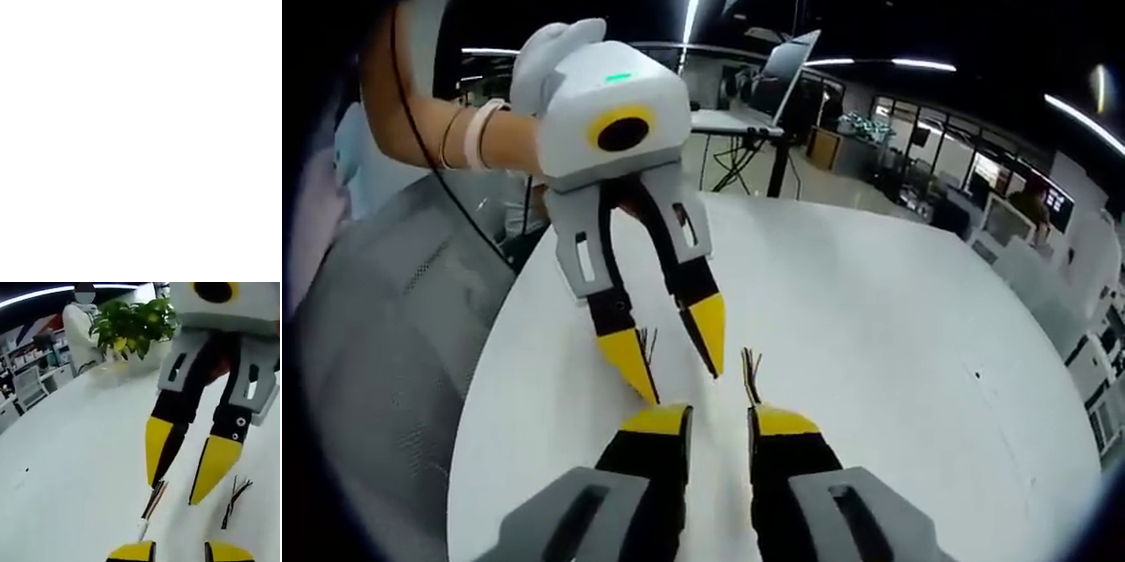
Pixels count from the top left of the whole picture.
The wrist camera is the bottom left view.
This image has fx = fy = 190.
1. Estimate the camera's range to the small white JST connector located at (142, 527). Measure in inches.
6.9 inches
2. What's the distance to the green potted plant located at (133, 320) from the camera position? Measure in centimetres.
59.3 centimetres
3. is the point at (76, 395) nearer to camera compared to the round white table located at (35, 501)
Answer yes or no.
No
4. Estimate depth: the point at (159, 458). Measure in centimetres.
12.2 centimetres
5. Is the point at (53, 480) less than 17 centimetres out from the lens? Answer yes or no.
No
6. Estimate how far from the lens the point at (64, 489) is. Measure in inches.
10.9 inches
